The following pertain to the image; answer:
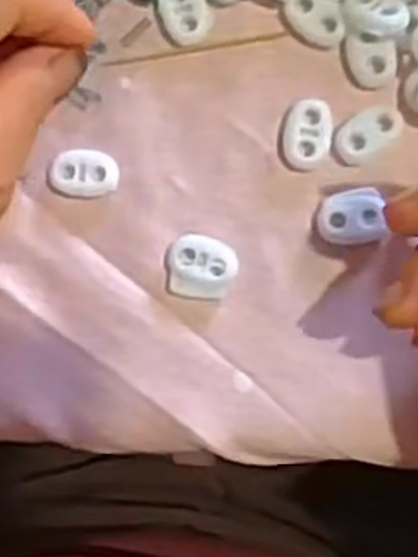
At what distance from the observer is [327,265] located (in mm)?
332

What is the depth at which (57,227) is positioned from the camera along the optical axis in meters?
0.341

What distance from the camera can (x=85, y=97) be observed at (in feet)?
1.126

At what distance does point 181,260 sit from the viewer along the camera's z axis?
0.332 metres

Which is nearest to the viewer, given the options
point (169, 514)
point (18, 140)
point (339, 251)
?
point (18, 140)

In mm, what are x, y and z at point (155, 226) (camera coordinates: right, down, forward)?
(-17, -17, 338)

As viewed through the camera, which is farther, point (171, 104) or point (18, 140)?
point (171, 104)

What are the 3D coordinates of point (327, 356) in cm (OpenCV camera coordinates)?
(3.8, 2.5, 33.1)

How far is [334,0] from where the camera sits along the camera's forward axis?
1.079ft

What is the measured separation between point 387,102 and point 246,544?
19.9cm

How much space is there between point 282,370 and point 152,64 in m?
0.109

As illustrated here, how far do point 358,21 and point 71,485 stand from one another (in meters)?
0.238

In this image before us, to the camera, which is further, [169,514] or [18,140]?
[169,514]

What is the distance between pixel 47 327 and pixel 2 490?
5.46 inches

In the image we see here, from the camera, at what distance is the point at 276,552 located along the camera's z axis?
42.4 centimetres

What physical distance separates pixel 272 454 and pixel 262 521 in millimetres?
121

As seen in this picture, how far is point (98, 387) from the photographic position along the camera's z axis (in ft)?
1.107

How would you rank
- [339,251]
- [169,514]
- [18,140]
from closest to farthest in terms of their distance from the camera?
[18,140]
[339,251]
[169,514]

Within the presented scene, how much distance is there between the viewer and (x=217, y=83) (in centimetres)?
34.0

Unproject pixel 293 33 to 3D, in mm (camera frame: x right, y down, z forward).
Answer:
(27, -79, 336)

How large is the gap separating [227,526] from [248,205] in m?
0.167

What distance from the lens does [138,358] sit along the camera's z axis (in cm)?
33.6

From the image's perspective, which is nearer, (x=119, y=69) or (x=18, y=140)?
(x=18, y=140)
